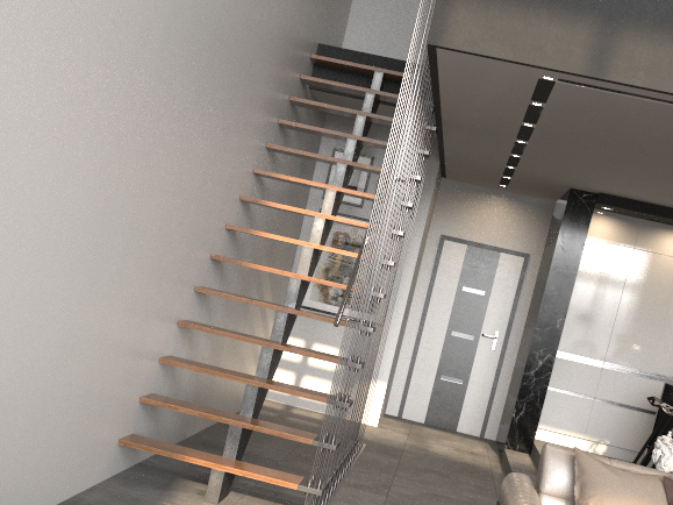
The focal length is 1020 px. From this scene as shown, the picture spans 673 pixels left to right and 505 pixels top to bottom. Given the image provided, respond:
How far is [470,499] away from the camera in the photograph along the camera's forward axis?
24.0 feet

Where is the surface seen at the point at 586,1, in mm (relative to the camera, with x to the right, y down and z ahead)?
(1263, -1250, 5411)

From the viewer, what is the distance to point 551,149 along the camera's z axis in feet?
25.7

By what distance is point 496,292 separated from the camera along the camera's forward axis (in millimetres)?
11106

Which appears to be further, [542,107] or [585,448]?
[585,448]

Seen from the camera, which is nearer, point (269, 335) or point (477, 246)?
point (269, 335)

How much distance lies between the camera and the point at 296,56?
820 centimetres

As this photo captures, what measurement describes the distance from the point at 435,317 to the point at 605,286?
1.98 meters

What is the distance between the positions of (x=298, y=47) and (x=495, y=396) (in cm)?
474

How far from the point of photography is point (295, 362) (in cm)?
1014

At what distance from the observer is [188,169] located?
5887mm

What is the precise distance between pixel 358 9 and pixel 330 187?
3348mm

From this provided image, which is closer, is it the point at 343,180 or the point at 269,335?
the point at 343,180

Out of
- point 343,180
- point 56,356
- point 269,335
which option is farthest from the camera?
point 269,335

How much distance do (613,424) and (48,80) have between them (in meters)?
7.47

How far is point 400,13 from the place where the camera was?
1018 centimetres

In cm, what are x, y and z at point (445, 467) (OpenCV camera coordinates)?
(93, 182, 852)

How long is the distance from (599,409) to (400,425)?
202cm

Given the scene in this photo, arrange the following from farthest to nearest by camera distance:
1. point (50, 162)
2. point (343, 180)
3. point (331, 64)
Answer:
point (331, 64) → point (343, 180) → point (50, 162)

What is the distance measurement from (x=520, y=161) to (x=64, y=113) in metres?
5.41

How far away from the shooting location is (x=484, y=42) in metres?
5.46

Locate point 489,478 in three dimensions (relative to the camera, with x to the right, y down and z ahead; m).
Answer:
(1.30, 1.90, 8.44)

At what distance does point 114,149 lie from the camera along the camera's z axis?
4658 mm
